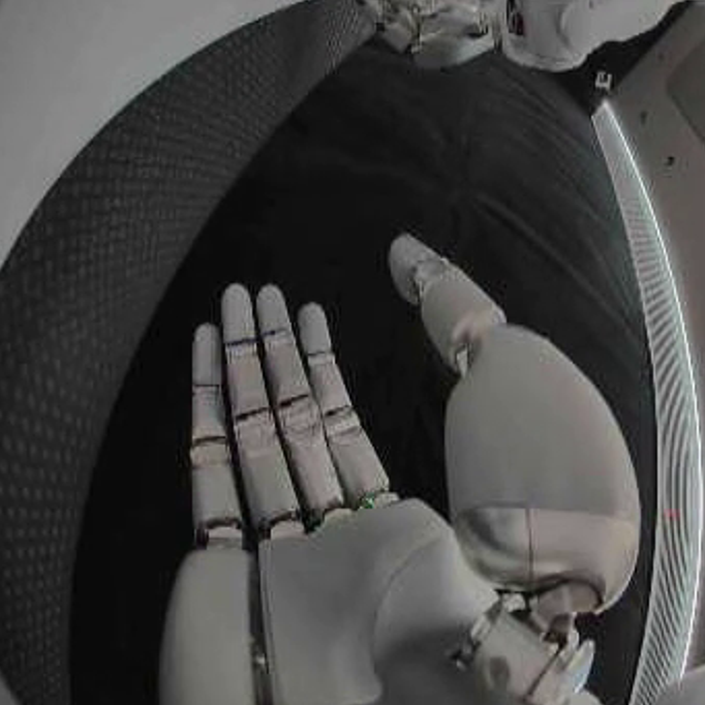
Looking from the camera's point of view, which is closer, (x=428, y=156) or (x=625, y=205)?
(x=428, y=156)

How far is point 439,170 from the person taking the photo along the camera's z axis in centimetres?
81.6

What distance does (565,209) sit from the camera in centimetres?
96.3

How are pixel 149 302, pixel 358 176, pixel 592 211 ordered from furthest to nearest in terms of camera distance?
1. pixel 592 211
2. pixel 358 176
3. pixel 149 302

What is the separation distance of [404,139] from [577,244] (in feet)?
2.789

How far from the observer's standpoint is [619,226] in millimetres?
1126

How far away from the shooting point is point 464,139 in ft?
2.943

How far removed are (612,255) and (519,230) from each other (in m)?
0.785

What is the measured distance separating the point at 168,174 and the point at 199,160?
4.0 centimetres

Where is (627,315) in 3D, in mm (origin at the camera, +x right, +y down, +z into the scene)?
(1336, -142, 921)

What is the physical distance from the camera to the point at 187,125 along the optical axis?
171mm

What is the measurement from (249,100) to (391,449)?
541mm

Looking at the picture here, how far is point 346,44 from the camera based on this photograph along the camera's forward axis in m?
0.370

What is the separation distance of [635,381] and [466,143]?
3.788 feet

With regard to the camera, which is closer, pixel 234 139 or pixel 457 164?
pixel 234 139

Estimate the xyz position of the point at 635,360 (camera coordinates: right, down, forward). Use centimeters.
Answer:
(131.9, 4.3, 86.3)

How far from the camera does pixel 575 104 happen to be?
1.503 m

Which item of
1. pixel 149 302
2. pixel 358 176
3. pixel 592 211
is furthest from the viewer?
pixel 592 211

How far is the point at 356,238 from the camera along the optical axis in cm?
68.6

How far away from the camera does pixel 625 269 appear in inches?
39.98

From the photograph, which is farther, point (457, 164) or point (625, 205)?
point (625, 205)

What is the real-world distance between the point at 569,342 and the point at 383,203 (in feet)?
2.416

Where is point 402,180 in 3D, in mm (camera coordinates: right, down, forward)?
(140, -417, 770)
